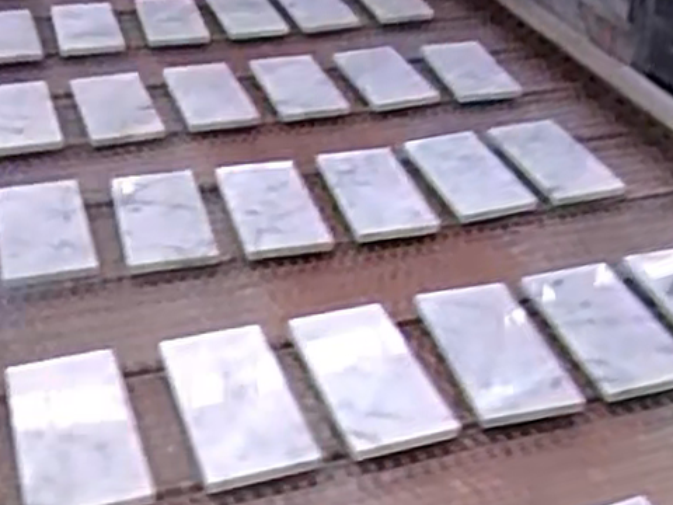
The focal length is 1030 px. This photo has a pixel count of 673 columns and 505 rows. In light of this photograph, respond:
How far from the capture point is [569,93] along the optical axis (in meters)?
1.37

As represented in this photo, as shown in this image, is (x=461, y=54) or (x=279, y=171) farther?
(x=461, y=54)

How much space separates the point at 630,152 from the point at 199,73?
0.55 m

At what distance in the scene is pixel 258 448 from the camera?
742 mm

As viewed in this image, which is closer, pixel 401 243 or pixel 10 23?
pixel 401 243

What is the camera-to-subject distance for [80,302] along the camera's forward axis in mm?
914

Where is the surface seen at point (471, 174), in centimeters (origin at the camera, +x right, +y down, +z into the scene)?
(14.7, -8.5, 111.7)

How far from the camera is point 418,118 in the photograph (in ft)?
4.21

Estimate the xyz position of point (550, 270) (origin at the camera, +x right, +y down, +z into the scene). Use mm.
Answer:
(199, 16, 959)

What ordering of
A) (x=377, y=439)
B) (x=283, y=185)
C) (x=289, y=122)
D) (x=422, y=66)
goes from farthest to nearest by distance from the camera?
(x=422, y=66) > (x=289, y=122) > (x=283, y=185) > (x=377, y=439)

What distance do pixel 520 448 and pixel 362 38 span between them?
2.979 feet

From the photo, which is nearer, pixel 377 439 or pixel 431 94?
pixel 377 439

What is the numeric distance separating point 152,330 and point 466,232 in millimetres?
334

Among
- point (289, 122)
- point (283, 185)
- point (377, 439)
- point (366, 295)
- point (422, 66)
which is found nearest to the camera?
point (377, 439)

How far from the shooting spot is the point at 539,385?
0.78 metres

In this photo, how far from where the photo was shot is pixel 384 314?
0.87 metres

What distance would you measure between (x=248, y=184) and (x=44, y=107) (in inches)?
12.80

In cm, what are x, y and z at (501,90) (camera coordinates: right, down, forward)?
(21.9, -21.5, 136.0)

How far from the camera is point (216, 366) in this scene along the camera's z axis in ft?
2.66

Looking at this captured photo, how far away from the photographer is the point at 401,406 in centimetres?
78.9

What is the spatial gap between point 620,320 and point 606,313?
0.01m

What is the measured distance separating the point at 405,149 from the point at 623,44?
503 millimetres

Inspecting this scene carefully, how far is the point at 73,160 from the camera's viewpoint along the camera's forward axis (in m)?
1.15
